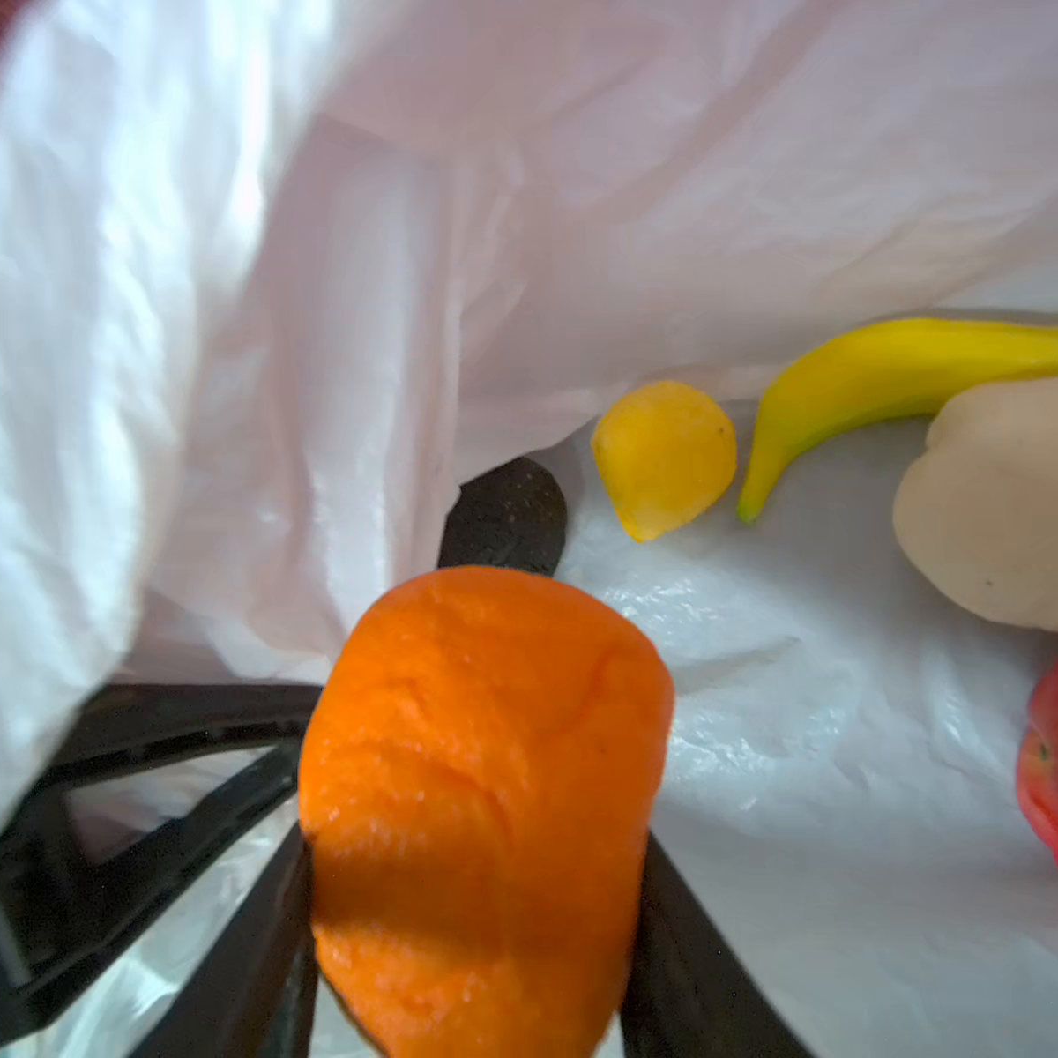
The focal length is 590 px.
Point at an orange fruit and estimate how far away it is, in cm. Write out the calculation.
Location: (494, 714)
Edges: (300, 787), (644, 847)
Span in the image = √((644 - 300)² + (847 - 787)²) = 349 px
Real span ≈ 5.0 cm
Distance from the camera = focal length × real span / span in the image = 590 × 5.0 / 349 = 8.5 cm
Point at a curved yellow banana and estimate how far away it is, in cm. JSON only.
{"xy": [887, 372], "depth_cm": 21.0}
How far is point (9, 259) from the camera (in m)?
0.06
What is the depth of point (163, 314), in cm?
6.2
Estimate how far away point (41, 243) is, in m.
0.06
